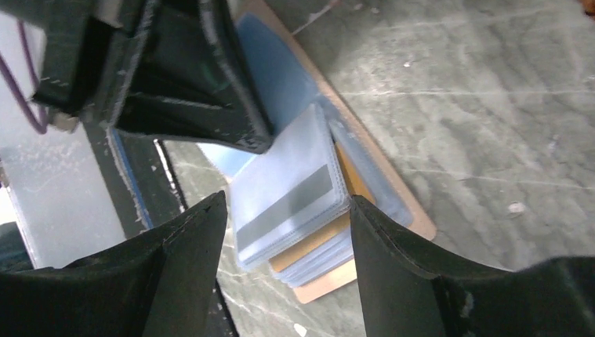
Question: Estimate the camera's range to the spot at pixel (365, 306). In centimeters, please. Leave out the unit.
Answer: 11.2

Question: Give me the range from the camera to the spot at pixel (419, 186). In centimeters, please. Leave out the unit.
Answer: 16.0

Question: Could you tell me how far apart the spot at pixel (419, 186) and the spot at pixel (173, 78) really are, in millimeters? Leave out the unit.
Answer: 123

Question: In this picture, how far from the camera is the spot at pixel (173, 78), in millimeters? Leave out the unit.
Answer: 149

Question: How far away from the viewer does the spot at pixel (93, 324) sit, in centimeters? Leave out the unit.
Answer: 5.6

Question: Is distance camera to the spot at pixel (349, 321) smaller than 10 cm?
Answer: no

